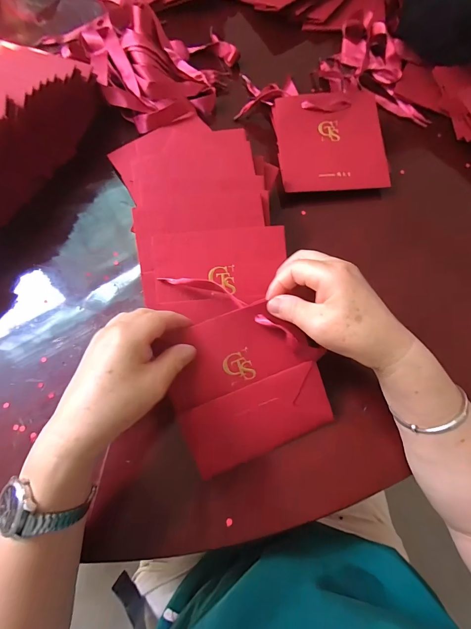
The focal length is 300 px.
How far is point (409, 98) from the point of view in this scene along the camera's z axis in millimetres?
468

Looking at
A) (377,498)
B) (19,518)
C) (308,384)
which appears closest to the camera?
(19,518)

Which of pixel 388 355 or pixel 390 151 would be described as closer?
pixel 388 355

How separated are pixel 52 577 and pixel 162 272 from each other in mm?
254

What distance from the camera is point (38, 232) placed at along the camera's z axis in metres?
0.439

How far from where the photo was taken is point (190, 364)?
26.9 cm

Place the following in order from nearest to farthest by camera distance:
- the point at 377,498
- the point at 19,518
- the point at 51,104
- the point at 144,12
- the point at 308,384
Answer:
the point at 19,518 → the point at 308,384 → the point at 51,104 → the point at 144,12 → the point at 377,498

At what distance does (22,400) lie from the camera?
1.002ft

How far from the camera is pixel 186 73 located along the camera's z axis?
46.1 cm

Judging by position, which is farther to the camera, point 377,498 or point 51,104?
point 377,498

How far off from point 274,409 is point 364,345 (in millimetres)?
102

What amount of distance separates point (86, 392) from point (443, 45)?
66.7cm

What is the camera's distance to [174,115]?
0.431m

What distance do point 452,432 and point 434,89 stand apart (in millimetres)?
509

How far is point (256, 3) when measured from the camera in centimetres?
55.7

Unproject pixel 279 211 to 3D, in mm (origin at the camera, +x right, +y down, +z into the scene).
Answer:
(60, -141, 409)

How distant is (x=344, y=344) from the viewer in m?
0.231

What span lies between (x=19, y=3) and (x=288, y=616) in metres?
1.056

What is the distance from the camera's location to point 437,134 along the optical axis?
0.451 metres

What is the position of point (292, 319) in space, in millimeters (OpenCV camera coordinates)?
(49, 4, 255)

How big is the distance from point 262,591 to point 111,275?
0.520 metres

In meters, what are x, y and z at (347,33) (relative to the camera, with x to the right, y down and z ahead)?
(0.193, -0.483, 0.513)

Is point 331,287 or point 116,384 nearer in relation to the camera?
point 116,384
